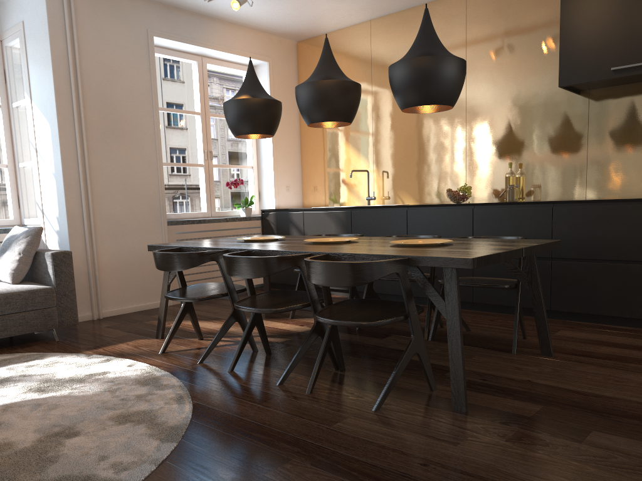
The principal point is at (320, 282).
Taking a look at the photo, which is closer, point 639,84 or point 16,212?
point 639,84

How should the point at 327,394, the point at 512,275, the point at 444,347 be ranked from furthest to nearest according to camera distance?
the point at 512,275 → the point at 444,347 → the point at 327,394

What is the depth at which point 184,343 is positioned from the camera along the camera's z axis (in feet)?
12.6

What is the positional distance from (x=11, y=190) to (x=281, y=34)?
3218 mm

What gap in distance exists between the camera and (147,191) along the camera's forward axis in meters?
5.11

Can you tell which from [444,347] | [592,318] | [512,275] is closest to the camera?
[444,347]

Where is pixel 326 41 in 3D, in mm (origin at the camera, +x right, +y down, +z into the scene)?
(32, -1471, 3378)

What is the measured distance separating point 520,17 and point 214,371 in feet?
12.9

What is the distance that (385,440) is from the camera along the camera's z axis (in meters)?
2.17

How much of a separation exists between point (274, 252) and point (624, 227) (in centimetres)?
243

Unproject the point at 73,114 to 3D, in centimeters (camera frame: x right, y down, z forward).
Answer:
(-204, -138, 457)

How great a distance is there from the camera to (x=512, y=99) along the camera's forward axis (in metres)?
4.86

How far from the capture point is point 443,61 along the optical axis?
2774 millimetres

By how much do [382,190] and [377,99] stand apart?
0.94 m

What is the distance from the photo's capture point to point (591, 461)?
6.35ft

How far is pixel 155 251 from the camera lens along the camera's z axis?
3415mm

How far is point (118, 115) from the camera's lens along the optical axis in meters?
4.86

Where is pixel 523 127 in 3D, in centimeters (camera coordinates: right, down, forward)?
(177, -135, 483)

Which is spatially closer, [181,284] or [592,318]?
[181,284]

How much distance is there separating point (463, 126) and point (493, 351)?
264cm

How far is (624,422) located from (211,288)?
2.43 meters

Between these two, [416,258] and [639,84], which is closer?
[416,258]

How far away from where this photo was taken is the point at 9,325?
3.76 m
